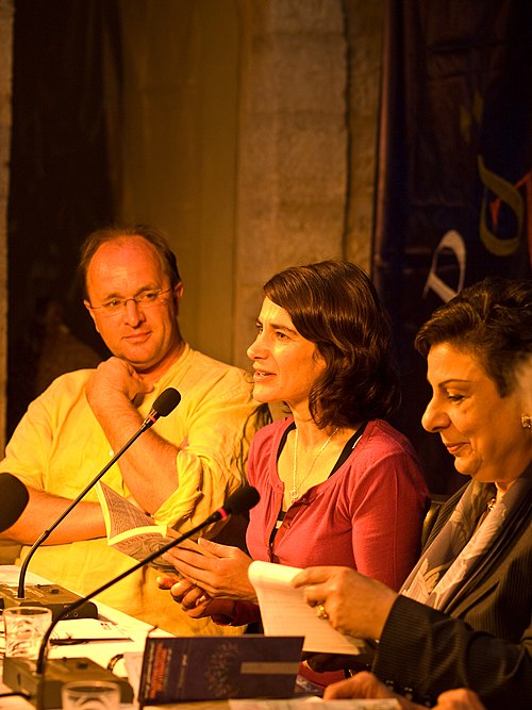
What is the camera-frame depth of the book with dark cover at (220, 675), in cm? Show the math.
Opposite edges: (141, 672), (298, 670)
True size parallel to the image plane ≈ 26.3 cm
Apparent size = √((298 - 141)² + (672 - 670)²) = 157 px
Focal length ≈ 2240 px
Depth = focal length × true size / apparent size = 2240 × 26.3 / 157 = 375.2 cm
